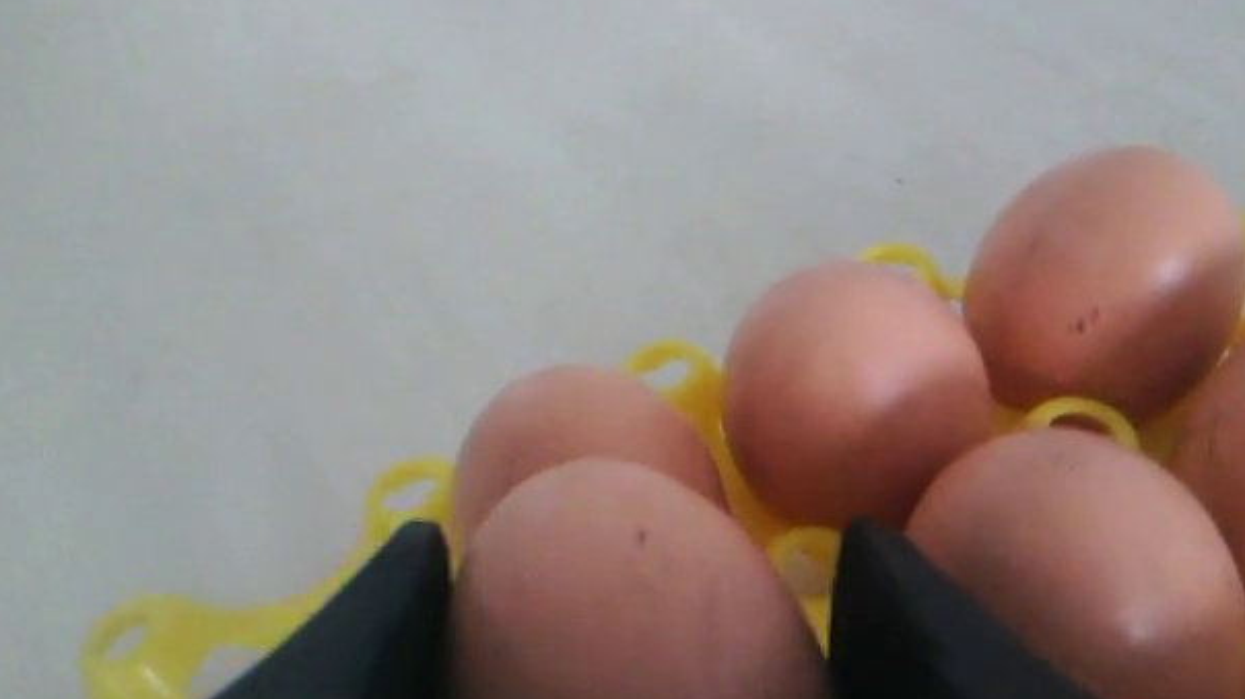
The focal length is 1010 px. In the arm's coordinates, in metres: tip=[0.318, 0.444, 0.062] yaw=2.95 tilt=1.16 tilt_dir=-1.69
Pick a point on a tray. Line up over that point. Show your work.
Tray: pixel (147, 660)
Where the gripper would land: (645, 591)
Offset right in the picture ≈ -0.083 m
Offset up in the picture ≈ 0.013 m (as if seen from straight overhead; perspective puts the point's pixel below the landing spot)
Picture right, in the arm's axes = (cos(yaw), sin(yaw)) = (cos(2.95), sin(2.95)) = (-0.982, 0.190)
Picture up, in the arm's axes = (-sin(yaw), cos(yaw)) = (-0.190, -0.982)
Move = offset right × picture right + offset up × picture up = -0.083 × (-0.982, 0.190) + 0.013 × (-0.190, -0.982) = (0.079, -0.029) m
Goal = tip + move = (0.318, 0.444) + (0.079, -0.029) = (0.397, 0.415) m
Distance to move = √(0.079² + (-0.029)²) = 0.084 m
Already lined up (within 0.02 m)? 0.084 ≥ 0.02, so no
